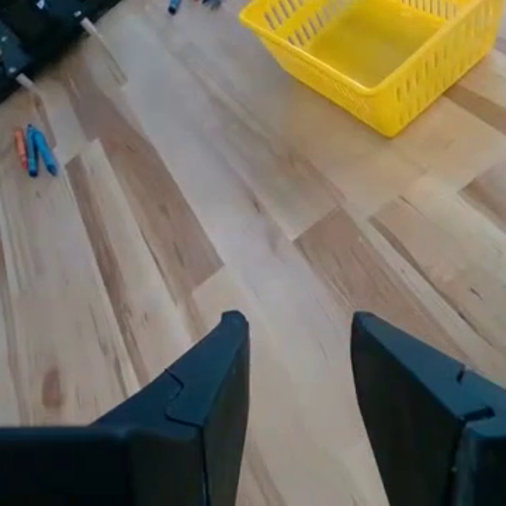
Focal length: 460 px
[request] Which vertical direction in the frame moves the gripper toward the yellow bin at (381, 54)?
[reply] up
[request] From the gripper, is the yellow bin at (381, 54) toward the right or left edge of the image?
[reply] right
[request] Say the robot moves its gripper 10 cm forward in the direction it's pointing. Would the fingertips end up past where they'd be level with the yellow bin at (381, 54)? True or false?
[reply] false
